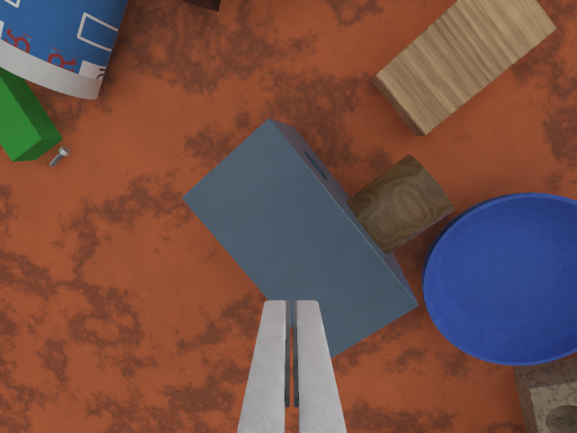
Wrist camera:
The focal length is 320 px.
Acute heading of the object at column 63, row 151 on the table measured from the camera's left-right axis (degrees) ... 38
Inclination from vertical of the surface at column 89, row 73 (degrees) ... 4
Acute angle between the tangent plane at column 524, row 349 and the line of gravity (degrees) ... 20
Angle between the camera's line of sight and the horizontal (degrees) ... 74
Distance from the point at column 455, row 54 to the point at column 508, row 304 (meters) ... 0.177
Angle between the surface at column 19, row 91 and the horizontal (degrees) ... 90
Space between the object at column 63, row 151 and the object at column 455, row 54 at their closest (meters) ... 0.245
